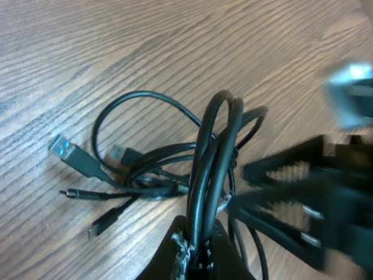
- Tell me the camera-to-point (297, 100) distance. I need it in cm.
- 40.6 centimeters
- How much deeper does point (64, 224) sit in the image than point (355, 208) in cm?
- 8.4 centimeters
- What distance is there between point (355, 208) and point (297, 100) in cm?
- 30.1 centimeters
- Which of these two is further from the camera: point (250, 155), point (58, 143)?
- point (250, 155)
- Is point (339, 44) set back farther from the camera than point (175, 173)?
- yes
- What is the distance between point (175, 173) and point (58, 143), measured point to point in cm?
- 11.7 centimeters
